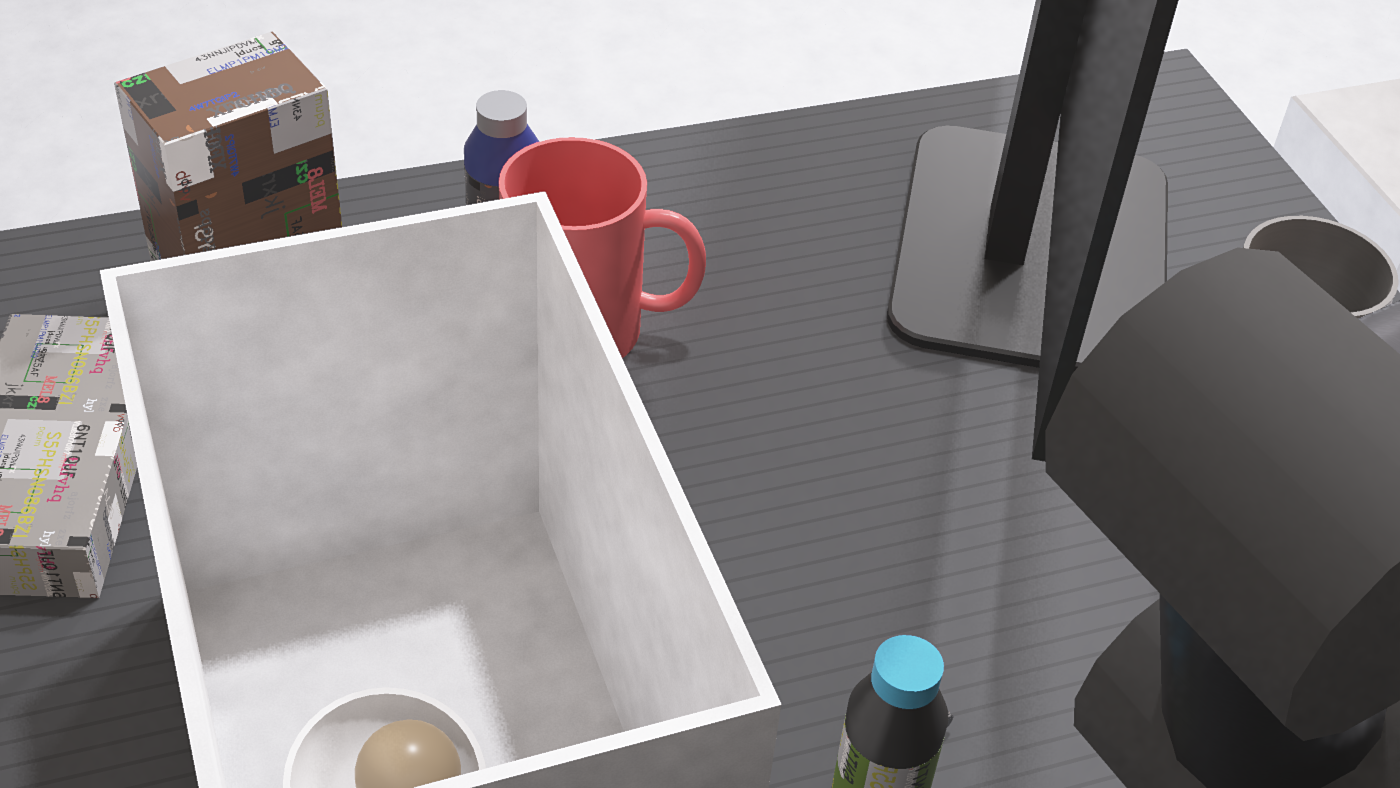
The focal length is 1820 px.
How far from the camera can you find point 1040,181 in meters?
1.103

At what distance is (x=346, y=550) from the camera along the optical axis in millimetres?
961

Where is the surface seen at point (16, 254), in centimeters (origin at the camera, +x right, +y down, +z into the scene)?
(-42.0, -8.6, 111.9)

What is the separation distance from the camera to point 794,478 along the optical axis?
1.024 meters

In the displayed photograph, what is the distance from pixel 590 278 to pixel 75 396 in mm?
286

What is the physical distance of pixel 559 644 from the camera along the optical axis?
93.0cm

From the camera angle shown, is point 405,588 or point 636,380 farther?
point 636,380

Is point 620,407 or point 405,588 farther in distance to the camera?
point 405,588

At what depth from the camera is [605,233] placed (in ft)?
3.294

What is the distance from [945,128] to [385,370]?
51.6 centimetres

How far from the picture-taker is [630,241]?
3.359 ft

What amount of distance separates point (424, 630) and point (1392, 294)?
1.856 ft

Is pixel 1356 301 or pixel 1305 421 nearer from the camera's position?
pixel 1305 421

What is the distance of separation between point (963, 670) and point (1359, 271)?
1.166ft

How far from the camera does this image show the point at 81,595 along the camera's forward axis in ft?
3.070

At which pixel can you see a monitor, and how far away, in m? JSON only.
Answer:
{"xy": [990, 230], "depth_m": 1.136}

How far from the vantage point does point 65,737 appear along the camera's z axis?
2.882ft

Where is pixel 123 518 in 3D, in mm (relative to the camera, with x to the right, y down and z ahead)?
(-309, 67, 976)
